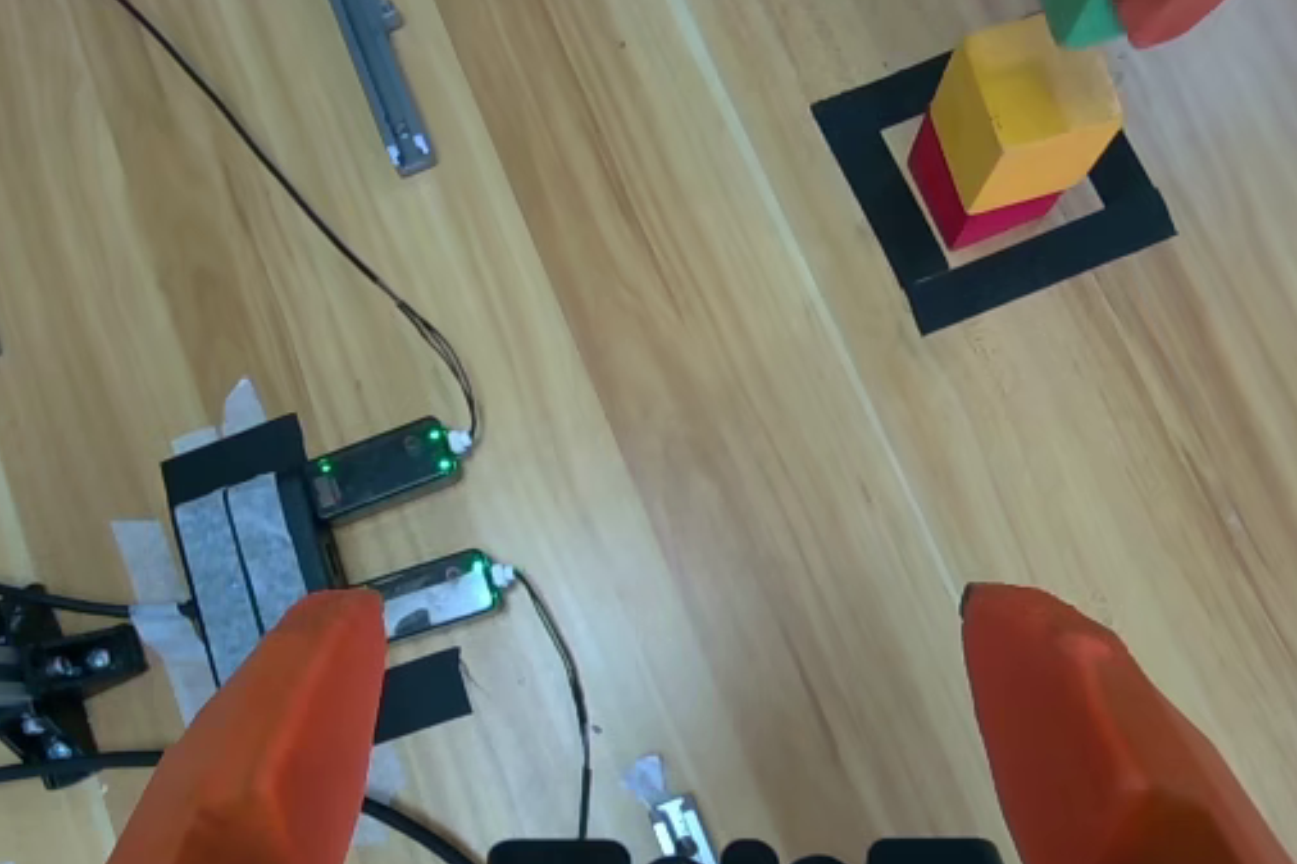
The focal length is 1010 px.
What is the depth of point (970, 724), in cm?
35.1
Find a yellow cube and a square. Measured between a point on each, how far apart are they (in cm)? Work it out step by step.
Yellow cube: at (1026, 108), depth ≈ 29.7 cm
Square: at (1134, 221), depth ≈ 37.1 cm
Gap across the image ≈ 6.9 cm
Depth gap = 37.1 - 29.7 = 7.4 cm
Total distance = √(gap across the image² + depth gap²) = √(6.9² + 7.4²) = 10.1 cm
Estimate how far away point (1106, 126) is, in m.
0.297
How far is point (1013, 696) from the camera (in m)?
0.127
